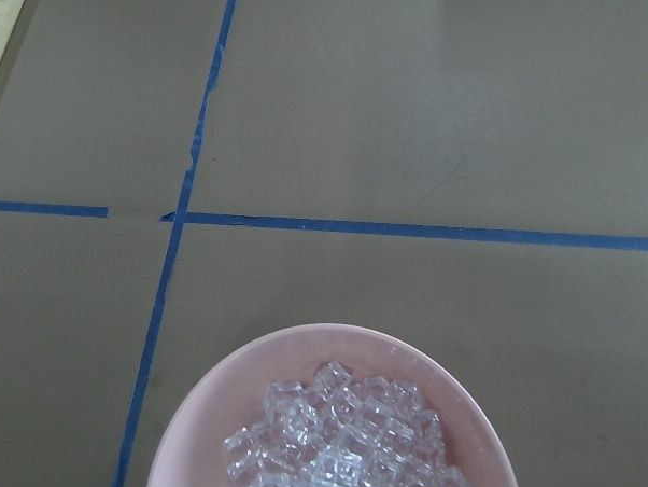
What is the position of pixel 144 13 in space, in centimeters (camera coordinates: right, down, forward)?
(-19.1, -24.5, 53.1)

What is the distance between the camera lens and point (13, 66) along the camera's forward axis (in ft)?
1.77

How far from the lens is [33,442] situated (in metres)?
0.41

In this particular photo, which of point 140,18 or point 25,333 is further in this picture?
point 140,18

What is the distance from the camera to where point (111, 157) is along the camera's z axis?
0.48 meters

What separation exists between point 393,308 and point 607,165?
0.20 meters

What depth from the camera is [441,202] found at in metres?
0.40

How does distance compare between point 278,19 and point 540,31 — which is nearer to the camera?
point 540,31

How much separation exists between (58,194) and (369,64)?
0.32 meters

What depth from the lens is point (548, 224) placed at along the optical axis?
0.38 meters

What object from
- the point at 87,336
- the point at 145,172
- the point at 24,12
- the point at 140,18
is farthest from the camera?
the point at 24,12

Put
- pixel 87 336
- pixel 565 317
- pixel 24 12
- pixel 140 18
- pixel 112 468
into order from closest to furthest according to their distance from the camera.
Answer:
pixel 565 317, pixel 112 468, pixel 87 336, pixel 140 18, pixel 24 12

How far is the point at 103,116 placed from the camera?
49.6 cm

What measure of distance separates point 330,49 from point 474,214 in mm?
212

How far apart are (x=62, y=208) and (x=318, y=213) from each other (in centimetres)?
24.5

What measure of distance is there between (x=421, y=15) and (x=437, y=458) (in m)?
0.38

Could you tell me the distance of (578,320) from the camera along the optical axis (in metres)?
0.36

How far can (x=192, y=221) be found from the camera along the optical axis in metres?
0.44

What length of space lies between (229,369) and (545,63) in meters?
0.36

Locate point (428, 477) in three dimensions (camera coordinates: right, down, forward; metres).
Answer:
(0.066, 0.148, 0.314)

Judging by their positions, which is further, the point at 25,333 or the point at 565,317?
the point at 25,333

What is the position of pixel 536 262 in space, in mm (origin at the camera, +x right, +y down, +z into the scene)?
(162, 14, 376)

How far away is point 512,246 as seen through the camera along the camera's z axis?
38.3 cm
